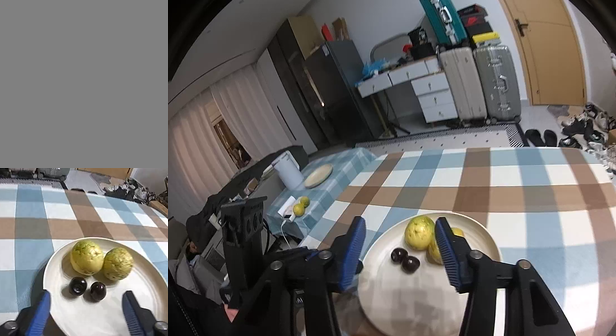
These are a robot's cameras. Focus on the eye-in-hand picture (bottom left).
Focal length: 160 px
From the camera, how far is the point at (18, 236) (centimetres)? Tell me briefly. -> Somewhere near 29.9 cm.
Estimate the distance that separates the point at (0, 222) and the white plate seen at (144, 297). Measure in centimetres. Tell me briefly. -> 32.2 cm
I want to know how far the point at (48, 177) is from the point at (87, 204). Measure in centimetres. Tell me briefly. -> Close to 170.3 cm.
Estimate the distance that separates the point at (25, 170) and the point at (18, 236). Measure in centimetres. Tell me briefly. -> The distance is about 182.7 cm.
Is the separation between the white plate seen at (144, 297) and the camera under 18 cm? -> nope
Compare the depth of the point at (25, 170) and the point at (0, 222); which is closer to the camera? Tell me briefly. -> The point at (0, 222) is nearer the lens.
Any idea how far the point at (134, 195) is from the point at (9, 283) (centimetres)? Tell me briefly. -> It's about 236.8 cm.
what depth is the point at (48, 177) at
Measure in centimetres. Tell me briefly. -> Roughly 190.4 cm from the viewpoint.
